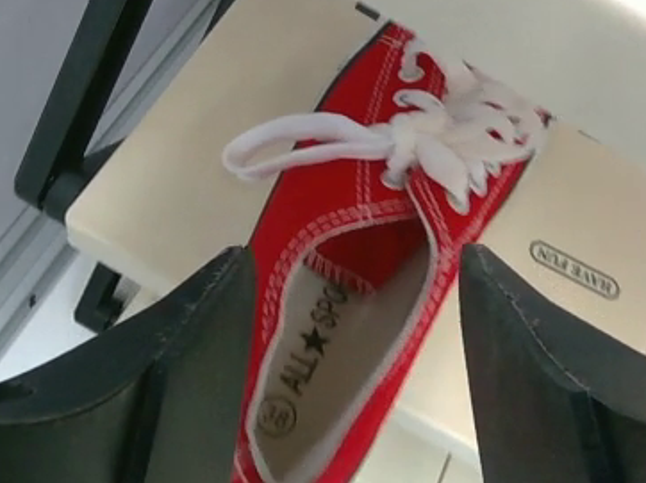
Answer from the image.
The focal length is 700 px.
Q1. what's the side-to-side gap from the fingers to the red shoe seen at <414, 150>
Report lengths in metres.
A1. Right by 0.019 m.

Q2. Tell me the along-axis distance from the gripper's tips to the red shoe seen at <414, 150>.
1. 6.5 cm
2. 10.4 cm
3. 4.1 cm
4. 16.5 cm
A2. 1.

